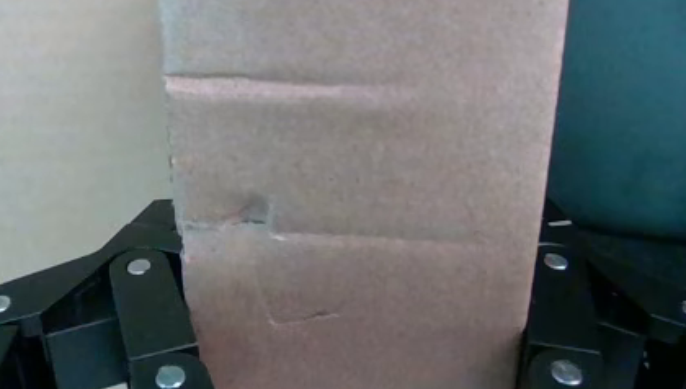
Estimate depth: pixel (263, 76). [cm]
approximately 10.1cm
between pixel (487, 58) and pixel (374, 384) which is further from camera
pixel (374, 384)
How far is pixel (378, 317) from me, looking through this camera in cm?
approximately 11.6cm
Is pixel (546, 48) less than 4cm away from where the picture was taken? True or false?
false
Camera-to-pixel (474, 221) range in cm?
approximately 10.9cm
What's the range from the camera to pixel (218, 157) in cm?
approximately 10.7cm
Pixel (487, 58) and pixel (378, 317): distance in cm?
approximately 4.5cm
